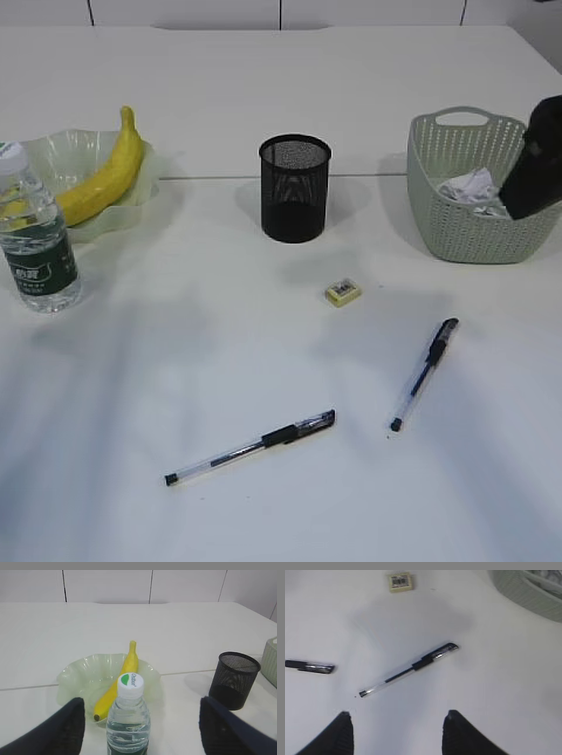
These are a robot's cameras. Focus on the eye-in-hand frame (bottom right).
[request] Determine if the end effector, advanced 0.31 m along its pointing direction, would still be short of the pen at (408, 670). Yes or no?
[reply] no
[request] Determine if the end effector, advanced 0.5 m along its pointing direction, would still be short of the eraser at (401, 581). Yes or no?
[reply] no
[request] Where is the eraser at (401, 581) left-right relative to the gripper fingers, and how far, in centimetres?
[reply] 1.3 to the right
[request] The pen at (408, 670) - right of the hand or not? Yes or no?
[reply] yes
